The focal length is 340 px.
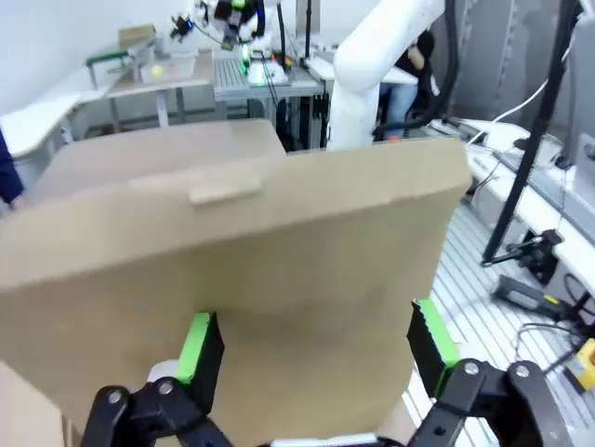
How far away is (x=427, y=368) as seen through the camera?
111 millimetres

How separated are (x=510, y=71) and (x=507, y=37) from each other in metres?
0.300

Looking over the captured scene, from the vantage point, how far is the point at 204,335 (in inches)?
4.56

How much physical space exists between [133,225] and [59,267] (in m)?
0.030

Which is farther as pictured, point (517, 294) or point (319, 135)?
point (319, 135)

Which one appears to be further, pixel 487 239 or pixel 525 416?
pixel 487 239

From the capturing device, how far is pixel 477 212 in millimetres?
815

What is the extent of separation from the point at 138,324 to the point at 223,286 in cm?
3.9

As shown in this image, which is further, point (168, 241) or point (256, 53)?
point (256, 53)

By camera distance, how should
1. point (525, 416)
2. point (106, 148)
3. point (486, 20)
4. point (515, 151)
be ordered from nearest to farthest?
point (525, 416) → point (106, 148) → point (515, 151) → point (486, 20)

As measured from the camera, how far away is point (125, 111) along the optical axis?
2.525 m

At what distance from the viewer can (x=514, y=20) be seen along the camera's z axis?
1.963m

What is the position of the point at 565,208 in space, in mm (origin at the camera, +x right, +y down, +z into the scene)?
(705, -53, 685)

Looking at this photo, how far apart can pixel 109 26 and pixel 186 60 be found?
142.0cm

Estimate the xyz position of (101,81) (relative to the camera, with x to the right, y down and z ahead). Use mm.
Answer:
(-1169, -878, 1647)

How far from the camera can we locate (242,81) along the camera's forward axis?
1.775 meters

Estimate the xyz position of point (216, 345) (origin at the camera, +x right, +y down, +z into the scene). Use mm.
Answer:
(-32, 47, 126)

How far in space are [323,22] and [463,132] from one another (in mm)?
2296

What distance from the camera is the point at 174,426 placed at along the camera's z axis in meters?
0.074

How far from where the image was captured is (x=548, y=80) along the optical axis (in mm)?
341

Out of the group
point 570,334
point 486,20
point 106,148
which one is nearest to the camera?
point 570,334

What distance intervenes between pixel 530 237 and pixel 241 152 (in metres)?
0.701

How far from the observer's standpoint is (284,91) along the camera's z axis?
168.9cm
